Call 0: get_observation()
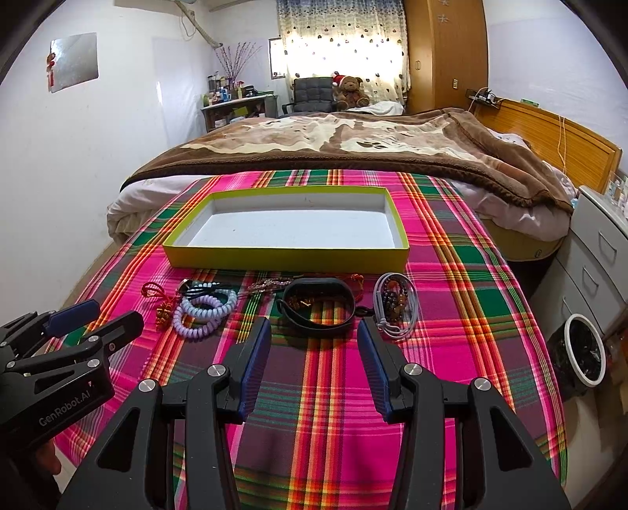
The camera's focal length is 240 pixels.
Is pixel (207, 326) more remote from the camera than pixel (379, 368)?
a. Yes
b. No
a
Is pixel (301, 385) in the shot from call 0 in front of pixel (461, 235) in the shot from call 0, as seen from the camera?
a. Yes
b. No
a
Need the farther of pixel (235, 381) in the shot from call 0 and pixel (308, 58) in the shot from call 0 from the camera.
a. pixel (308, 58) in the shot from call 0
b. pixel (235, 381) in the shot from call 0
a
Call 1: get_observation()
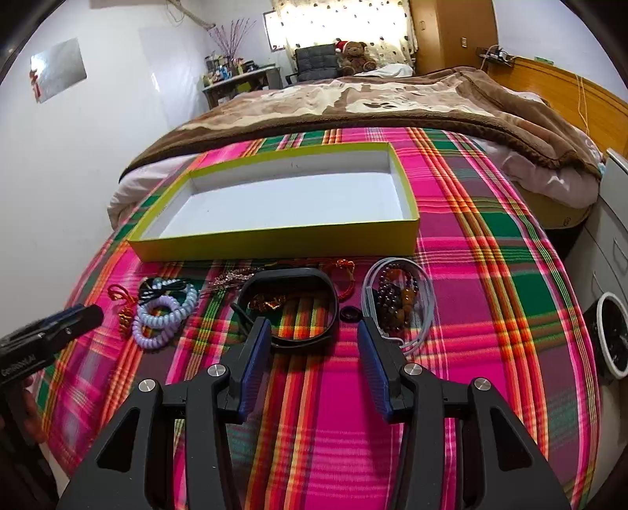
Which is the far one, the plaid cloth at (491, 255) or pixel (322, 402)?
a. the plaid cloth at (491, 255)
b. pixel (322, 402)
a
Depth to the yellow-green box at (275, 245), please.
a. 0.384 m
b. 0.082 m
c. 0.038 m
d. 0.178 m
d
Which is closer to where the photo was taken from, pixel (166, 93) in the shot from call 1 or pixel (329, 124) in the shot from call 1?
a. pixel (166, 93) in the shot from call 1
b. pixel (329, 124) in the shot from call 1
b
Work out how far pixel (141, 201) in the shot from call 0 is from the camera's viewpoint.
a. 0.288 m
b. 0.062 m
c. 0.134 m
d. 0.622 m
d
